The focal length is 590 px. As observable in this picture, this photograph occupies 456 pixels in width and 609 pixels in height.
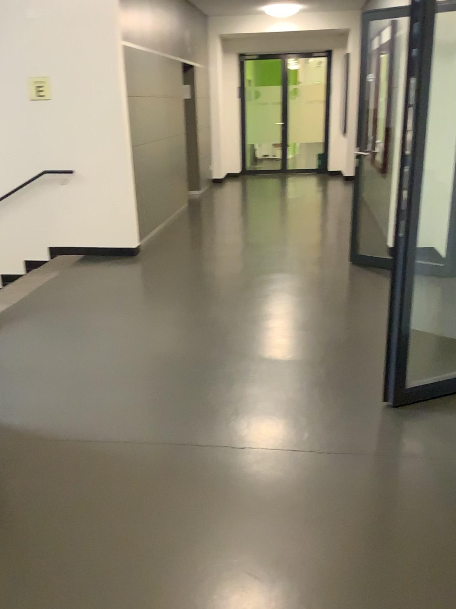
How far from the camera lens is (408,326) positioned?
3758mm

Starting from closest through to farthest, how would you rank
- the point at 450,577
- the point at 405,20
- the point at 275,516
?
the point at 450,577
the point at 275,516
the point at 405,20

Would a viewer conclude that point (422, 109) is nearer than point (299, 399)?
Yes

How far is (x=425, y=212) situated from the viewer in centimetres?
355

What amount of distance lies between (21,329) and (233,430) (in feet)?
6.87

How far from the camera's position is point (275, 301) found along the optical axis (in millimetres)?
4692

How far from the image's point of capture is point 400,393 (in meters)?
3.03

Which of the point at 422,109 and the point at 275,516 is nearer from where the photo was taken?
the point at 275,516

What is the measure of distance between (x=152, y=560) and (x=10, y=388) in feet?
5.57

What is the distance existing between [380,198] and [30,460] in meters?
2.84

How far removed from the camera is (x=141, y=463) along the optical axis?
2.62 meters

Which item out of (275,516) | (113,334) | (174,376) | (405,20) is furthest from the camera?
(113,334)

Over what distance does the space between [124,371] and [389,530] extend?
1.88m

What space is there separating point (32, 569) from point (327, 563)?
1014mm

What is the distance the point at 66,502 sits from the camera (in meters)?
2.37

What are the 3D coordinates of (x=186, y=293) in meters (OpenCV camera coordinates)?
(-0.35, -0.09, 4.98)

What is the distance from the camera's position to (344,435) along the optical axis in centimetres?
281

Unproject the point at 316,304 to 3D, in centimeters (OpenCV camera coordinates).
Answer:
(69, 0, 460)

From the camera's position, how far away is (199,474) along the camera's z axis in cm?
254

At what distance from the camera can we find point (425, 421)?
2901mm

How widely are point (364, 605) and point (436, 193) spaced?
242cm

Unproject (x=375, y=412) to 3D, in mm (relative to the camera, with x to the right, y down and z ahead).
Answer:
(748, 552, 3007)
